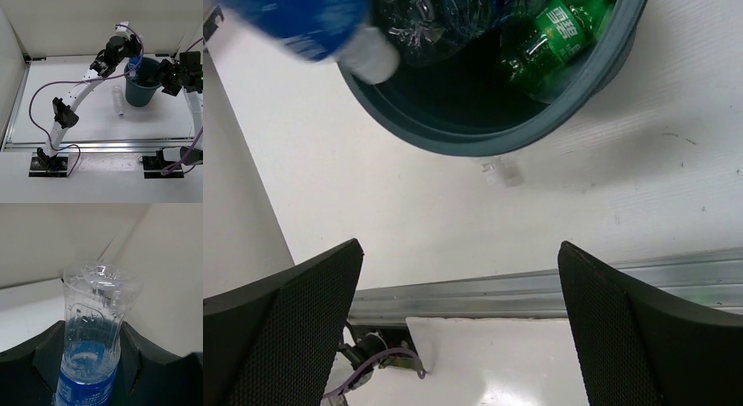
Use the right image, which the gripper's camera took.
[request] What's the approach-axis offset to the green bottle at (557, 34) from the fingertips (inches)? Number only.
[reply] 11.2
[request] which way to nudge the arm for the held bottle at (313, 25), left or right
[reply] left
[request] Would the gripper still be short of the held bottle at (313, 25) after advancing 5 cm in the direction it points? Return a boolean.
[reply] true
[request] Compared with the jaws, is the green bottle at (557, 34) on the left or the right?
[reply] right
